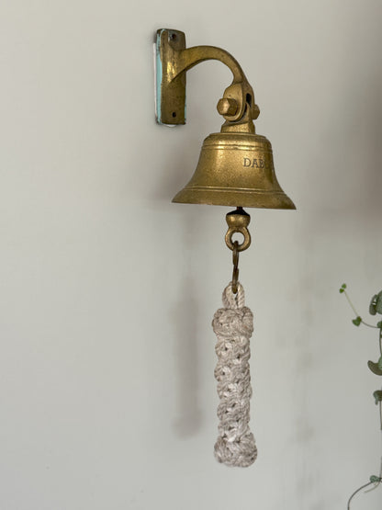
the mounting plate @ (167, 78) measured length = 3.4 in
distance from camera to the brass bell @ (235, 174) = 32.8 in
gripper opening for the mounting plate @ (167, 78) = 1.0 in
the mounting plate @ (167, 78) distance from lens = 35.4 in
